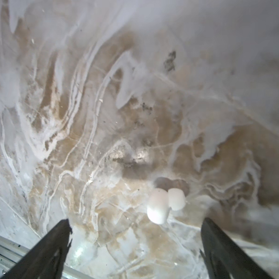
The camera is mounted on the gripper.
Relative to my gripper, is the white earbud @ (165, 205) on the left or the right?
right

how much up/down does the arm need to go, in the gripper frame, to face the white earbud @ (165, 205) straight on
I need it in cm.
up: 0.6

